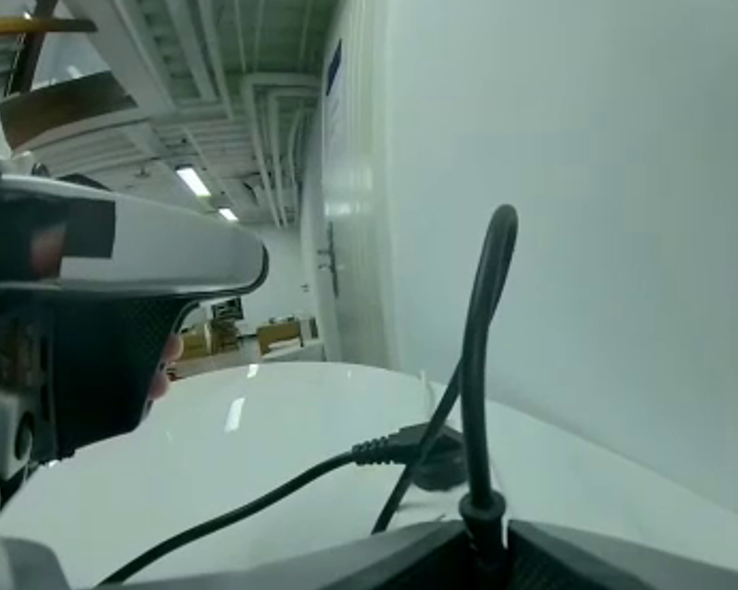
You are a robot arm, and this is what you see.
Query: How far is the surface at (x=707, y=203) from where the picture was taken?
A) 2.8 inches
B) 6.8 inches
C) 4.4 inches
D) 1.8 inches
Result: C)
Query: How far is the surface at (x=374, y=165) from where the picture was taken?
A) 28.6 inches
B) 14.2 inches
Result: A)
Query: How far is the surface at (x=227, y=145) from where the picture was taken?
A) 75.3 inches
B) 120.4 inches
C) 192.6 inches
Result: B)
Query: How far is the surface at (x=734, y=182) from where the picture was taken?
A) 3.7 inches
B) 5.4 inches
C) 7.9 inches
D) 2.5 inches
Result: A)
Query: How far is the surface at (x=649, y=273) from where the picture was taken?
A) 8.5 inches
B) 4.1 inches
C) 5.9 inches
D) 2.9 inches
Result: C)
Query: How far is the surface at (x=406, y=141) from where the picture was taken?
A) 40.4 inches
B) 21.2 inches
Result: B)
